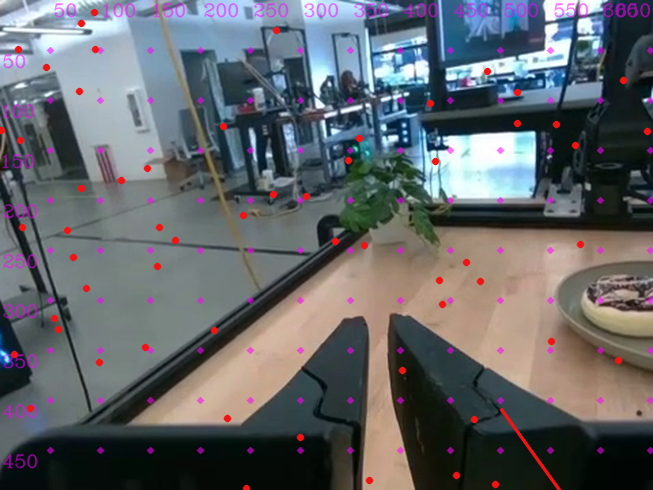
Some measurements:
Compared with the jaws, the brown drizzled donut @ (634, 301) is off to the right.
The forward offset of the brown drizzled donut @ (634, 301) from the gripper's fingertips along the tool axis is 10 in.
